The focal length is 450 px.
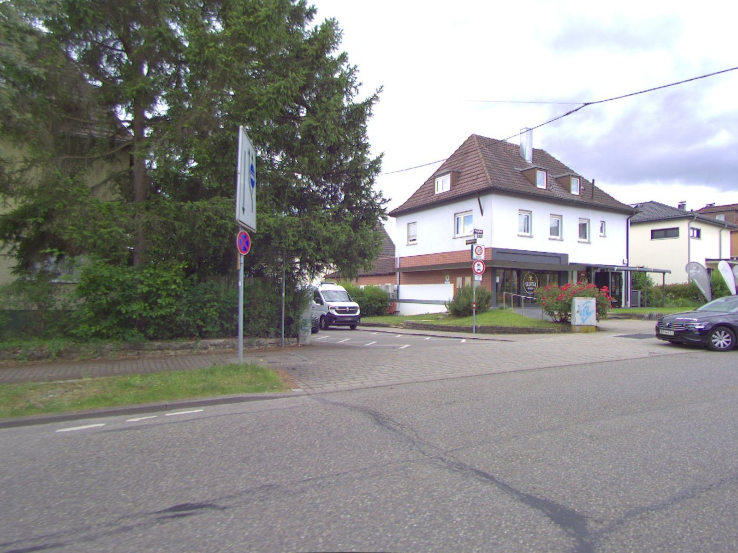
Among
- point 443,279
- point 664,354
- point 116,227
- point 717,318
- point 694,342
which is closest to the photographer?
point 116,227

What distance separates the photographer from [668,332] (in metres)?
13.3

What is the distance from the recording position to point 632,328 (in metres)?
17.1

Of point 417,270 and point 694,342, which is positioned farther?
point 417,270

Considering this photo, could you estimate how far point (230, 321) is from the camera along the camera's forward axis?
1044 cm

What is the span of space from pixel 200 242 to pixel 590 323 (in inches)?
553

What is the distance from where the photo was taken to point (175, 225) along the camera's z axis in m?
9.75

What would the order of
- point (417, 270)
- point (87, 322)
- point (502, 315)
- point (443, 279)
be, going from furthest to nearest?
1. point (417, 270)
2. point (443, 279)
3. point (502, 315)
4. point (87, 322)

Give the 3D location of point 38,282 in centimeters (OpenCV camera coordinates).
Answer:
(-746, 12, 995)

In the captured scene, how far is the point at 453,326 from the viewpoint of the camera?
20205 millimetres

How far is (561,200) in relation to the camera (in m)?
28.5

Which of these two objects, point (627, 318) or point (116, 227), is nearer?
point (116, 227)

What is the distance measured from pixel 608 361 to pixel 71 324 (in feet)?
37.0

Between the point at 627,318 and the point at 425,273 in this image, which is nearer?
the point at 627,318

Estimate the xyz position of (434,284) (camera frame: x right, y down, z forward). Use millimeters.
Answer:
(4191, 489, 29382)

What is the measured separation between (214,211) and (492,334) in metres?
11.1

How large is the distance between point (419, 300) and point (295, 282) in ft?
61.1

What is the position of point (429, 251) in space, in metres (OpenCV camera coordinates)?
(3.93, -1.55, 29.91)

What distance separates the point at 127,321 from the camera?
951cm

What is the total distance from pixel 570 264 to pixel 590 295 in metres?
10.4

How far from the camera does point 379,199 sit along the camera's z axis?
516 inches

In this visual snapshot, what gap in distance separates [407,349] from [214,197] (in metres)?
5.94

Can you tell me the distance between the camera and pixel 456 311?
2326 centimetres
